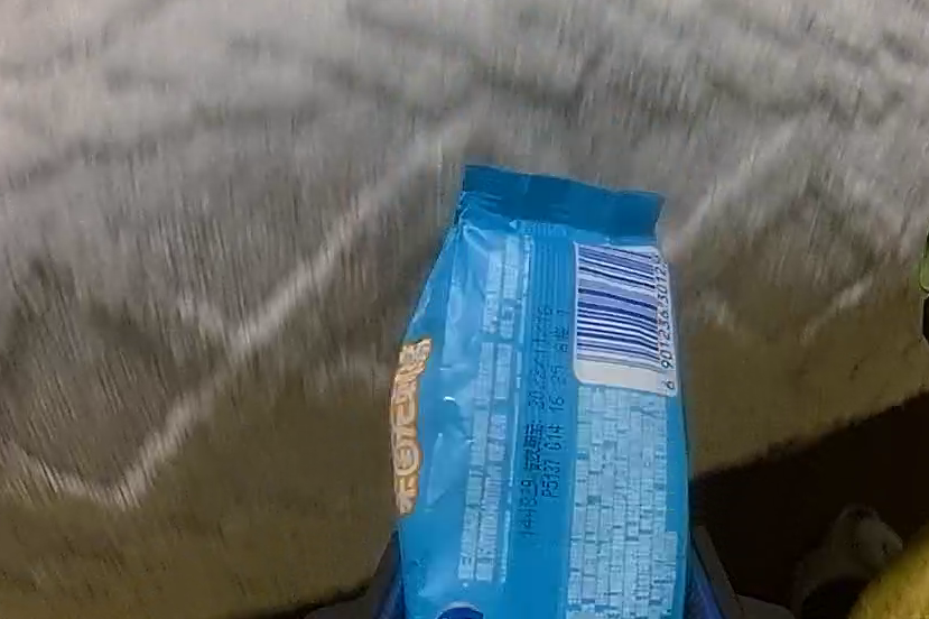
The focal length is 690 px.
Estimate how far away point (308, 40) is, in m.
0.15
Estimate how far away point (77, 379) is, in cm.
13.0
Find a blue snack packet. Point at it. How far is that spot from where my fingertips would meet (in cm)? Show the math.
Where the fingertips would meet: at (546, 554), depth ≈ 13.1 cm
Blue snack packet: at (535, 404), depth ≈ 10.7 cm
Forward = object depth − fingertip depth = 10.7 − 13.1 = -2.4 cm
Right of the fingertips ≈ -0.2 cm
Down from the fingertips ≈ -3.0 cm
Distance = √(forward² + right² + down²) = √((-2.4)² + (-0.2)² + (-3.0)²) = 3.8 cm
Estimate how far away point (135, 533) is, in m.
0.16
